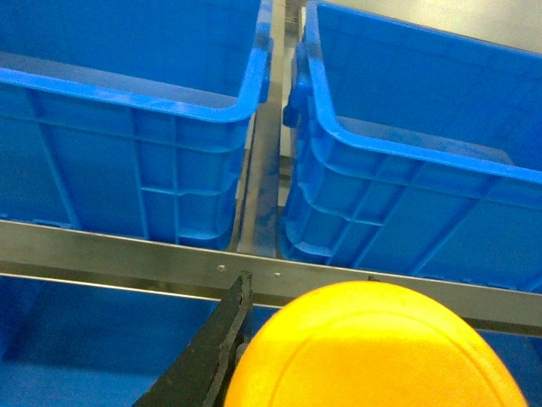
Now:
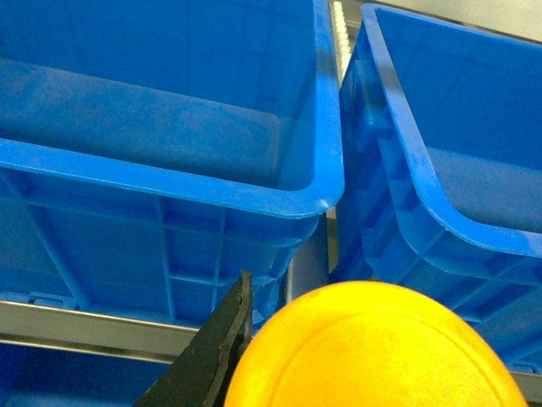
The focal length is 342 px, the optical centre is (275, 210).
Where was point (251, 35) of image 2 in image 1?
[215, 28]
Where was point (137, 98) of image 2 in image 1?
[120, 84]
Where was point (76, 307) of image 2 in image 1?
[71, 228]
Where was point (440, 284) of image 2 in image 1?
[343, 191]
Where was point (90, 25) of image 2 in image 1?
[78, 20]
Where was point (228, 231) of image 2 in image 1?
[181, 142]
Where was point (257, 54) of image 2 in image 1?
[222, 45]
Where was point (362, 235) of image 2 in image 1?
[296, 171]
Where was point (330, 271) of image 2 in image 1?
[280, 214]
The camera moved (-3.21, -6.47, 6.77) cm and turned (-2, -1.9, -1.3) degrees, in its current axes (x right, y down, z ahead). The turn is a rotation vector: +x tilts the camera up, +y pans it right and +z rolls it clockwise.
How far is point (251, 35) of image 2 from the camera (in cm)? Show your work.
In image 1: (215, 28)
Lens distortion: small
Without the rotation = (215, 28) rotated by (2, 1.9, 1.3) degrees = (230, 12)
Parallax in y = 12 - 35 = -23 px
Pixels from centre = 12 - 210 = -198 px
Depth = (focal length × move down - pixels from centre × move ahead) / parallax = (342 × (-6.47) - (-198) × 6.77) / (-23) = (-2212.74 - (-1340.46)) / (-23) = -872.28 / (-23) = 37.9 cm
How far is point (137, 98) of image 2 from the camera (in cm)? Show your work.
In image 1: (120, 84)
Lens distortion: small
Without the rotation = (120, 84) rotated by (2, 1.9, 1.3) degrees = (134, 69)
Parallax in y = 69 - 98 = -29 px
Pixels from centre = 69 - 210 = -141 px
Depth = (focal length × move down - pixels from centre × move ahead) / parallax = (342 × (-6.47) - (-141) × 6.77) / (-29) = (-2212.74 - (-954.57)) / (-29) = -1258.17 / (-29) = 43.4 cm
